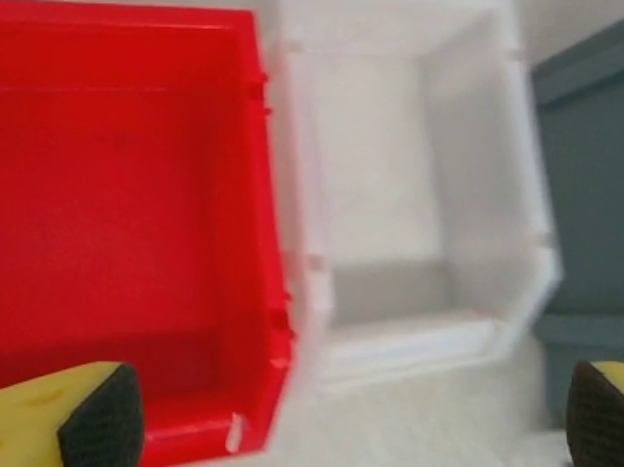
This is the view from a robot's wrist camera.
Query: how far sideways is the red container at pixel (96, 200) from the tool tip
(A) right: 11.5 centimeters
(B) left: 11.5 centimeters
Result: B
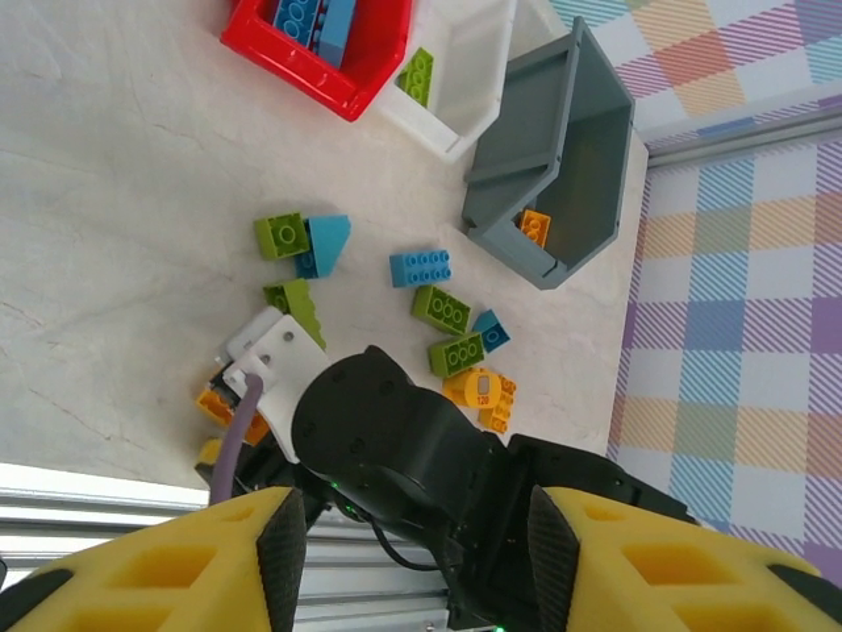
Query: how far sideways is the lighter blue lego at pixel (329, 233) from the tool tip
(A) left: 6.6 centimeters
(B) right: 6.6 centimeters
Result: A
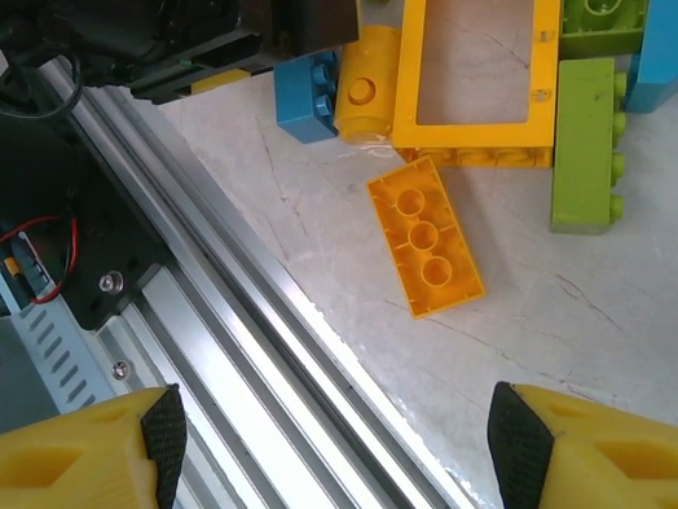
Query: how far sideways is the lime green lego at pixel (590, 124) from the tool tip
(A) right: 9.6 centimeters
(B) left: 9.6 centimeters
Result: A
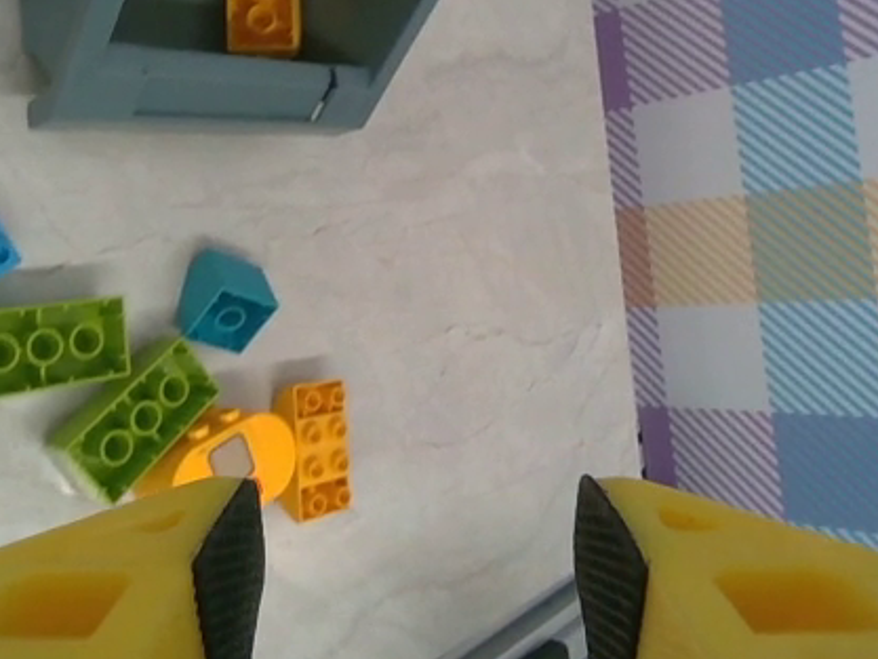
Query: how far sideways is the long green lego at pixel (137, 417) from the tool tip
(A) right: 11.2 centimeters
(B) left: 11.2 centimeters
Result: B
